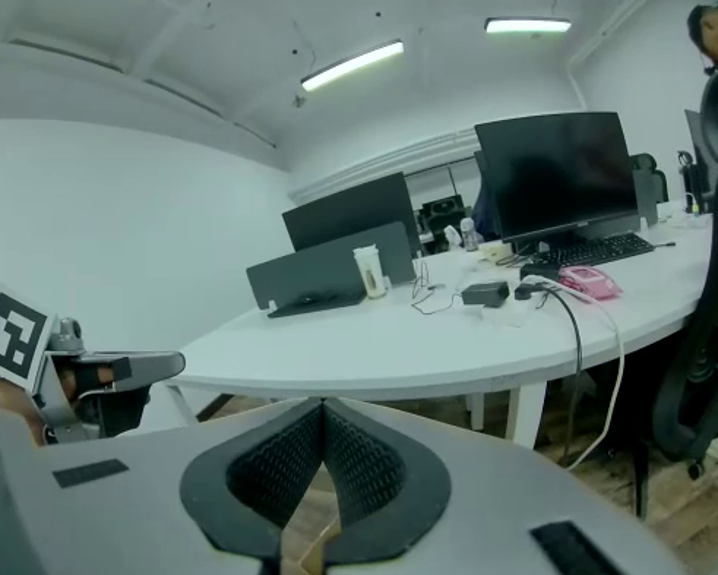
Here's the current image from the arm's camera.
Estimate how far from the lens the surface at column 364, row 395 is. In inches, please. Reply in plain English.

The depth of the surface at column 364, row 395 is 15.5 inches.

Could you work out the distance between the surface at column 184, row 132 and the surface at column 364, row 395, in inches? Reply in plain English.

distance from the surface at column 184, row 132 to the surface at column 364, row 395 is roughly 109.6 inches

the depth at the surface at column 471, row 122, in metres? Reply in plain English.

The z-distance from the camera to the surface at column 471, row 122 is 2.693 metres.

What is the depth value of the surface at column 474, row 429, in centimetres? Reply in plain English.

From the lens, the surface at column 474, row 429 is about 90.6 centimetres away.

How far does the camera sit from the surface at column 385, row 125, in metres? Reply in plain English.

The surface at column 385, row 125 sits 2.968 metres from the camera.

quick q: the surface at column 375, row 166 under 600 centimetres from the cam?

yes

